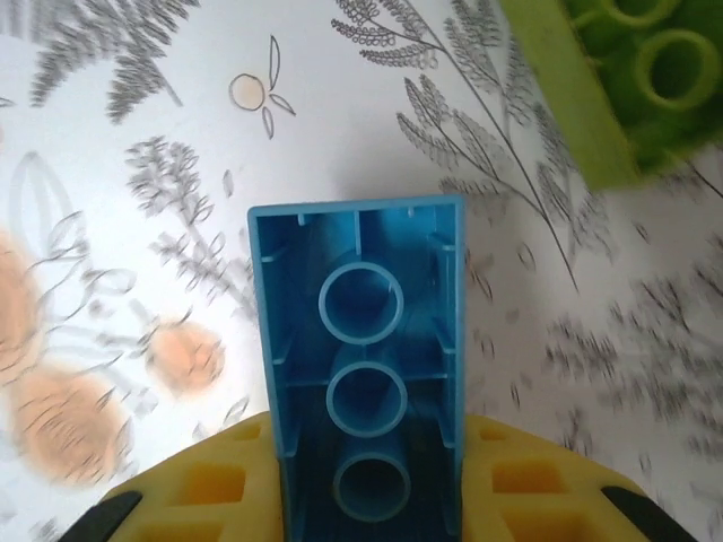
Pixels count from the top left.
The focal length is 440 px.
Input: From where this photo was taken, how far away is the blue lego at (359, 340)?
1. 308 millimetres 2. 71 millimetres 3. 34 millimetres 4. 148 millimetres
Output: 2. 71 millimetres
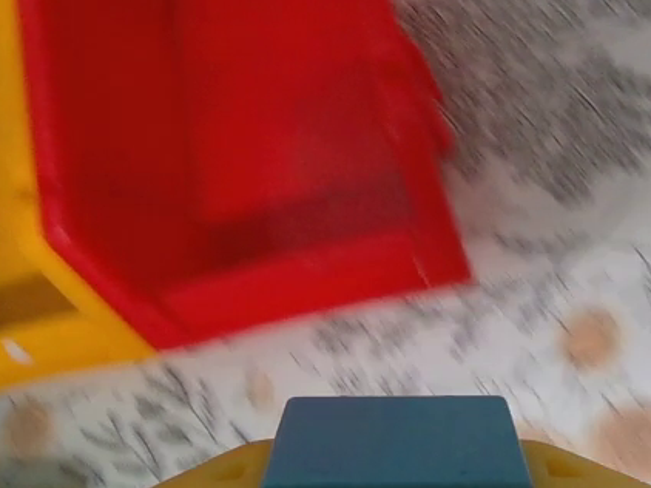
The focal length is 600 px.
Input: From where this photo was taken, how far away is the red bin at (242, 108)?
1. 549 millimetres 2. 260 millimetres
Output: 2. 260 millimetres
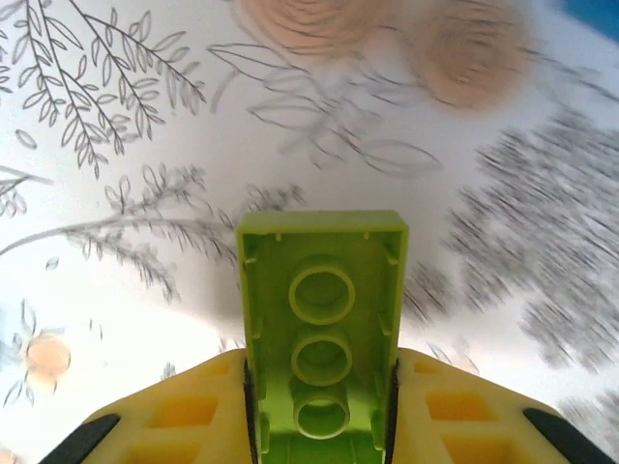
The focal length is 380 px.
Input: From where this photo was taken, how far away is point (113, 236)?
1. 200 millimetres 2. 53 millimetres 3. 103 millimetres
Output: 3. 103 millimetres
